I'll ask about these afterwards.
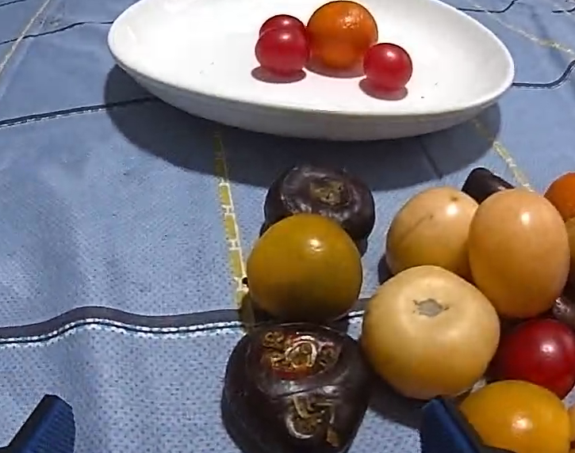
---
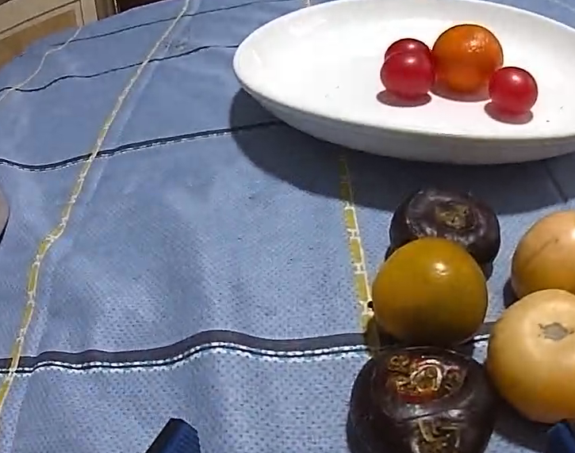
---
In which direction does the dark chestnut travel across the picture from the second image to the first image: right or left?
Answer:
left
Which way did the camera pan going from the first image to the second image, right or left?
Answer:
left
